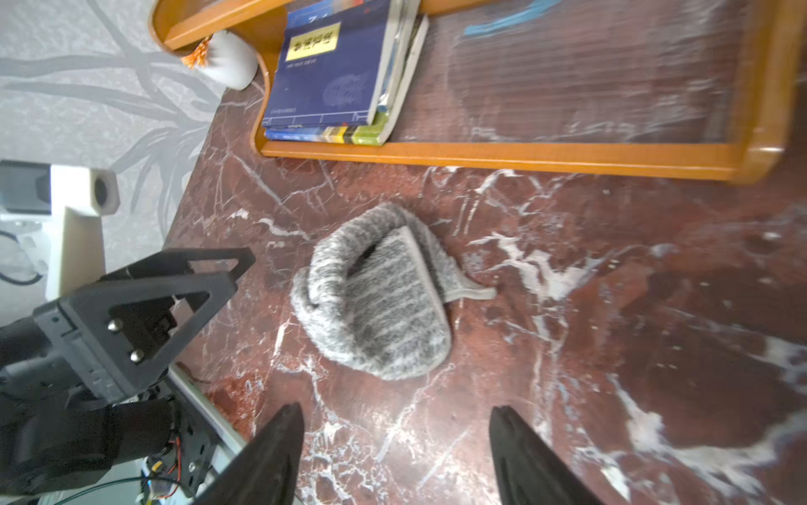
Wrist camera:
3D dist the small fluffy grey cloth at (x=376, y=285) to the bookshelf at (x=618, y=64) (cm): 25.5
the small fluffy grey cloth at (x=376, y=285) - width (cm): 13.4
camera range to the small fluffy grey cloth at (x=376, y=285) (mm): 226
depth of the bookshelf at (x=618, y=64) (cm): 22.7
